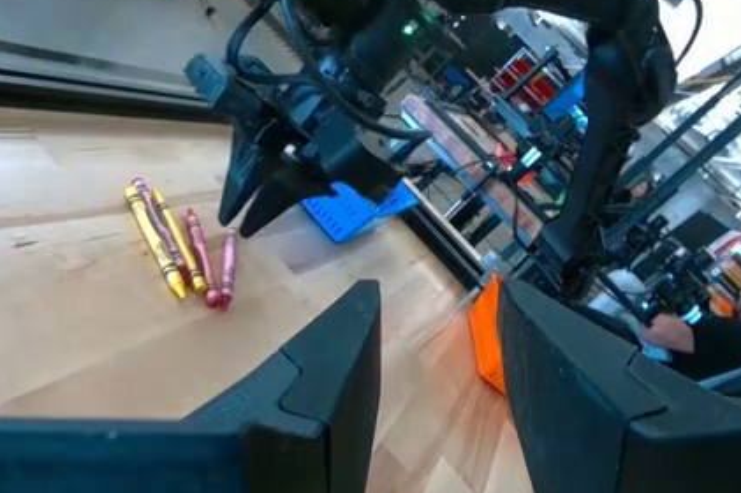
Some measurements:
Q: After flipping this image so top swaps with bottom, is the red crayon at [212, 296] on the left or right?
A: left
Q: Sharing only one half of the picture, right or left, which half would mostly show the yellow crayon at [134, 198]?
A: left
